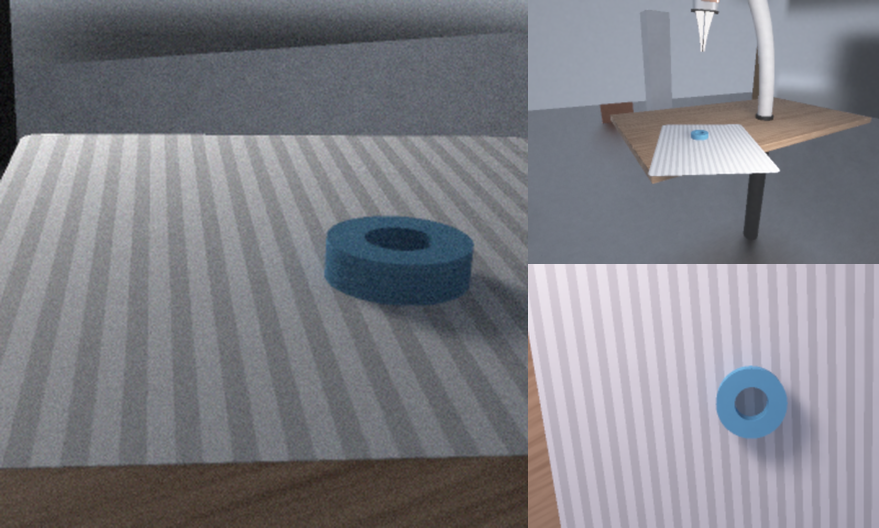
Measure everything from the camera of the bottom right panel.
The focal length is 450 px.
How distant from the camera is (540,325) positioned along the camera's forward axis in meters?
0.433

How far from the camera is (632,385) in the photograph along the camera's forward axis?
43.8cm

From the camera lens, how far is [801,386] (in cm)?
42.9

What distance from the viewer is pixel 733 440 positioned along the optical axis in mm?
444

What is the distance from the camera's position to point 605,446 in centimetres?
45.1

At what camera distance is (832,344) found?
1.379ft

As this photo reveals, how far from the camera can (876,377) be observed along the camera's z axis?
1.390 feet

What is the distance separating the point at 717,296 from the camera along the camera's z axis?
41.8 cm

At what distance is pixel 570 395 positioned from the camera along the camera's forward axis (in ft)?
1.456
